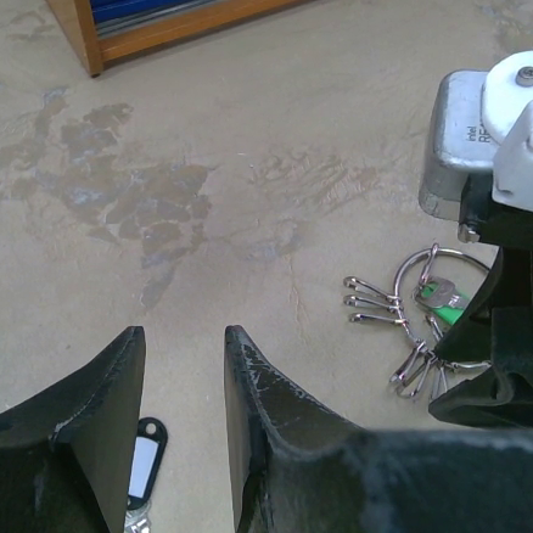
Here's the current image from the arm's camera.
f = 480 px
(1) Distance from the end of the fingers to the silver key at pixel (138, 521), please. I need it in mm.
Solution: 158
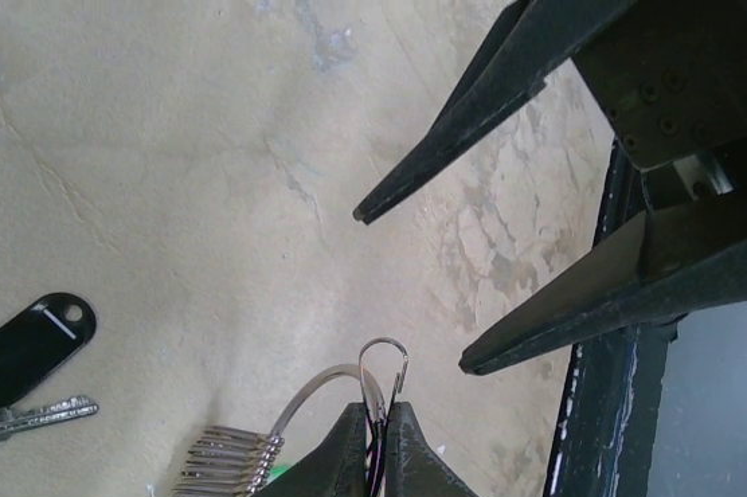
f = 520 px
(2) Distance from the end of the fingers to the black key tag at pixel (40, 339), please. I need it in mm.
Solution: 132
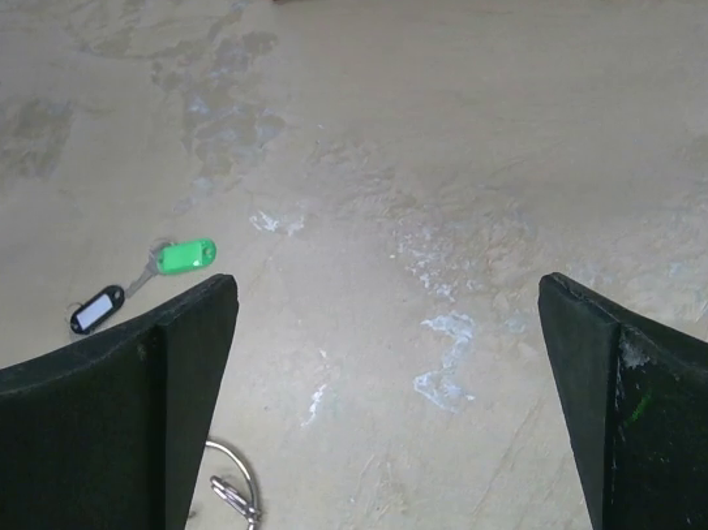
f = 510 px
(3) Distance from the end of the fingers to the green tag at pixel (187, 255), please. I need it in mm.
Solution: 284
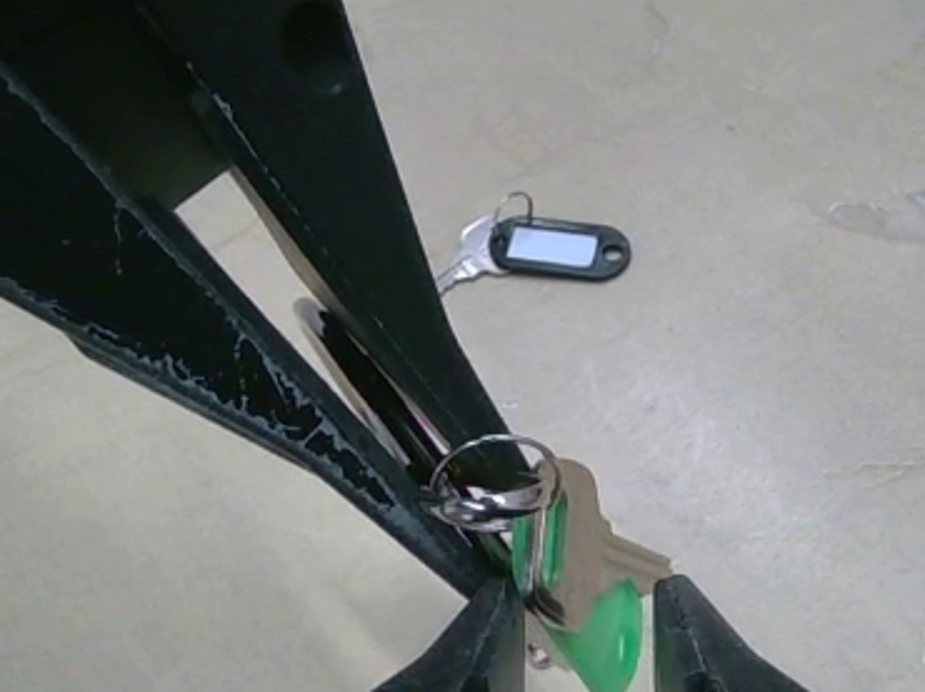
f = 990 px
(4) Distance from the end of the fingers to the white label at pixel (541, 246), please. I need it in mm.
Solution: 211
